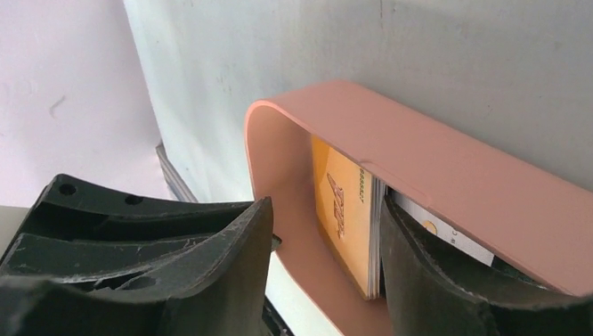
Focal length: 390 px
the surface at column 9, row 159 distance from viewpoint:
586 millimetres.
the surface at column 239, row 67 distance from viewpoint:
269 millimetres.
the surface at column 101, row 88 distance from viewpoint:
598 millimetres.
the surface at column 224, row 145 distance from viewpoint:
365 millimetres.
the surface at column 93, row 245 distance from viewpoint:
197 millimetres.
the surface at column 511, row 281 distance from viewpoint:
72 millimetres.
